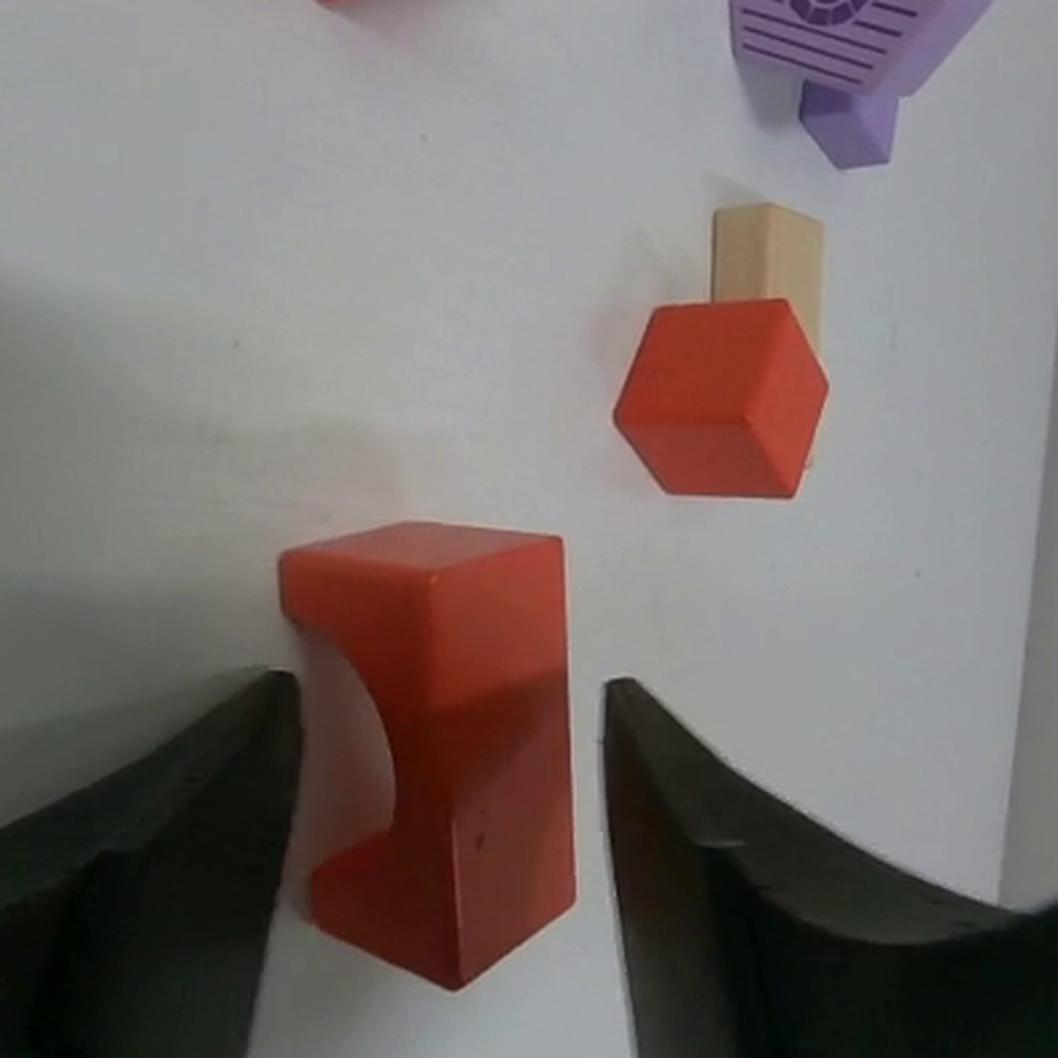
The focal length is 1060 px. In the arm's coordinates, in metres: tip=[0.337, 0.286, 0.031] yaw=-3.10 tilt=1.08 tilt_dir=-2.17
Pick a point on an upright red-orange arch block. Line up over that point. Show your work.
Upright red-orange arch block: pixel (437, 736)
Going straight down, the gripper lands at: (445, 701)
Gap right in the image ≈ -0.012 m
Gap up in the image ≈ -0.001 m
Image right, in the arm's axes = (cos(yaw), sin(yaw)) = (cos(-3.10), sin(-3.10)) = (-0.999, -0.042)
Image up, in the arm's axes = (-sin(yaw), cos(yaw)) = (0.042, -0.999)
Move = gap right * image right + gap up * image up = -0.012 * (-0.999, -0.042) + (-0.001) * (0.042, -0.999) = (0.012, 0.002) m
Target = tip + move = (0.337, 0.286) + (0.012, 0.002) = (0.349, 0.288) m
Distance to move = sqrt(0.012^2 + 0.002^2) = 0.012 m
Lined up already (within 0.02 m)? 0.012 < 0.02, so yes
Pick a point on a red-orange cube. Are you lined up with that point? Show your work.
Red-orange cube: pixel (720, 399)
Going straight down, the gripper lands at: (445, 701)
Gap right in the image ≈ 0.076 m
Gap up in the image ≈ 0.047 m
Image right, in the arm's axes = (cos(yaw), sin(yaw)) = (cos(-3.10), sin(-3.10)) = (-0.999, -0.042)
Image up, in the arm's axes = (-sin(yaw), cos(yaw)) = (0.042, -0.999)
Move = gap right * image right + gap up * image up = 0.076 * (-0.999, -0.042) + 0.047 * (0.042, -0.999) = (-0.074, -0.050) m
Target = tip + move = (0.337, 0.286) + (-0.074, -0.050) = (0.263, 0.236) m
Distance to move = sqrt((-0.074)^2 + (-0.050)^2) = 0.089 m
Lined up (within 0.02 m)? 0.089 >= 0.02, so no
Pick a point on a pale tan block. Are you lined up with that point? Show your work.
Pale tan block: pixel (771, 257)
Going straight down, the gripper lands at: (445, 701)
Gap right in the image ≈ 0.113 m
Gap up in the image ≈ 0.080 m
Image right, in the arm's axes = (cos(yaw), sin(yaw)) = (cos(-3.10), sin(-3.10)) = (-0.999, -0.042)
Image up, in the arm's axes = (-sin(yaw), cos(yaw)) = (0.042, -0.999)
Move = gap right * image right + gap up * image up = 0.113 * (-0.999, -0.042) + 0.080 * (0.042, -0.999) = (-0.110, -0.085) m
Target = tip + move = (0.337, 0.286) + (-0.110, -0.085) = (0.227, 0.201) m
Distance to move = sqrt((-0.110)^2 + (-0.085)^2) = 0.139 m
Lined up (within 0.02 m)? 0.139 >= 0.02, so no
